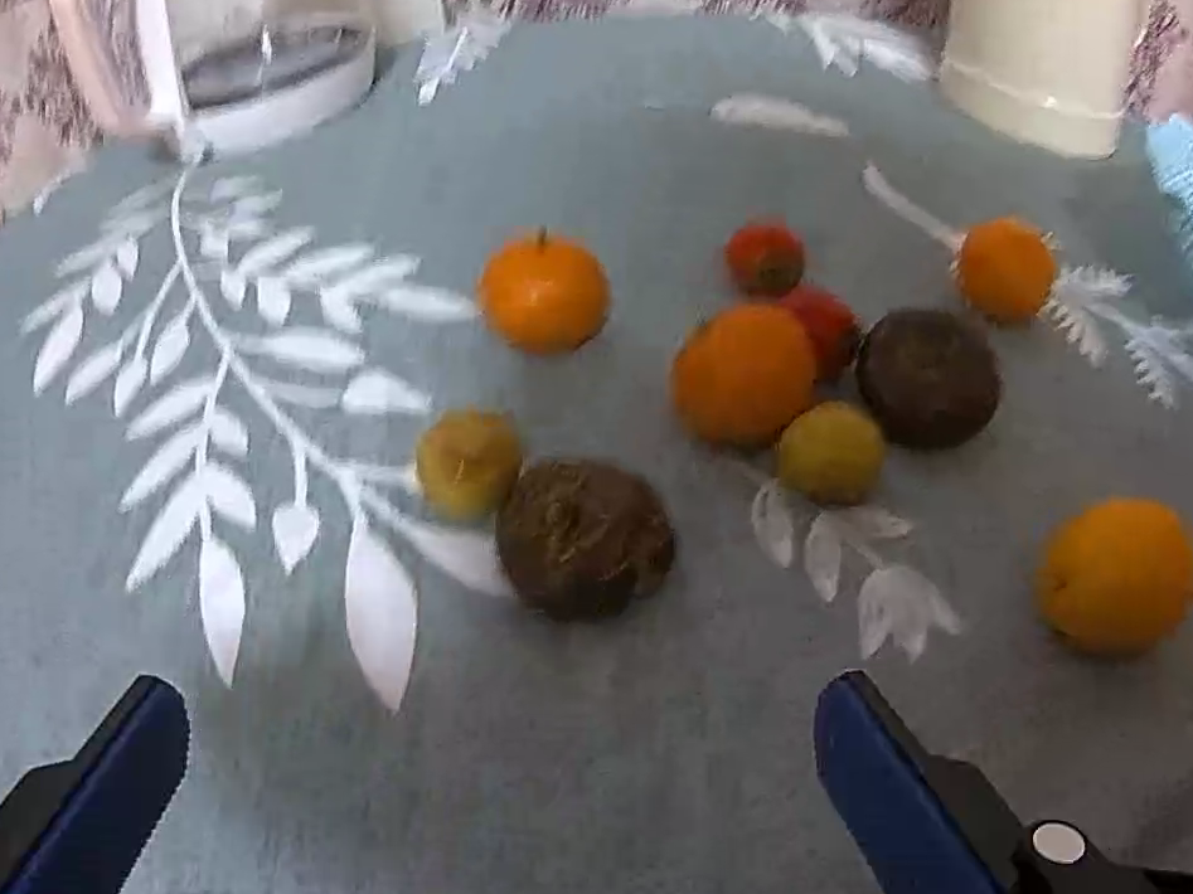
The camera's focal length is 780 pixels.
Dragging the mouse pointer from the dark brown fruit at (583, 535) to the yellow-green fruit at (829, 456) in this image, which way would it move, left or right?
right
If I nudge the dark brown fruit at (583, 535) closer to the yellow-green fruit at (829, 456), which way does it travel in the photo, right or left?
right
